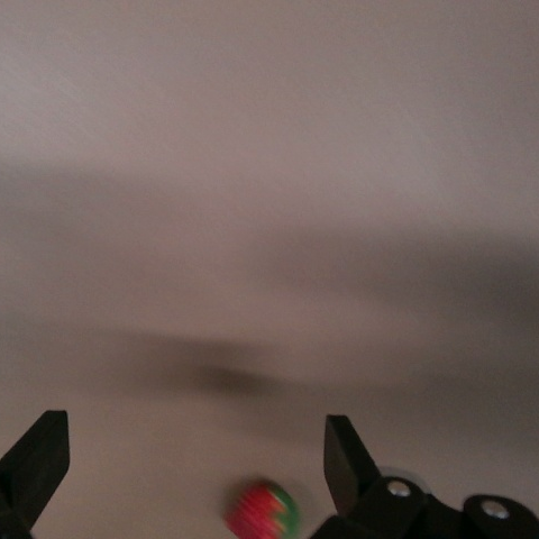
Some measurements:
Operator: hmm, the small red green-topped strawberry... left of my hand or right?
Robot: right
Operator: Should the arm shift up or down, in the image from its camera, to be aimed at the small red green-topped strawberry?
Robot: down
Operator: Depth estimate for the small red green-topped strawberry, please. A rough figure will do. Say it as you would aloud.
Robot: twenty-three centimetres
